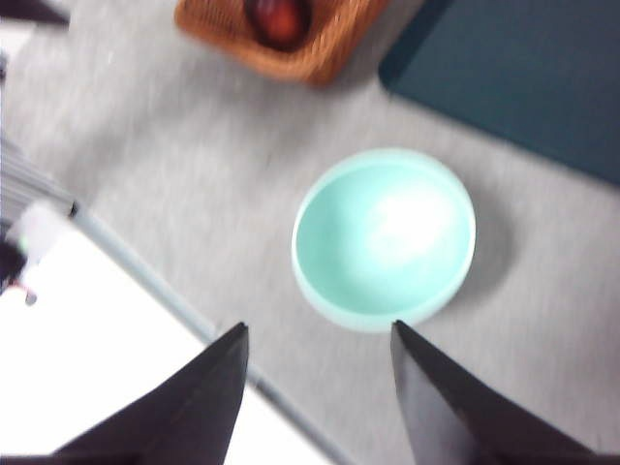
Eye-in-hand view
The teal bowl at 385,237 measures 11.7 cm across.
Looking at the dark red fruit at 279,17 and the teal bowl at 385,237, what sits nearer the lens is the teal bowl.
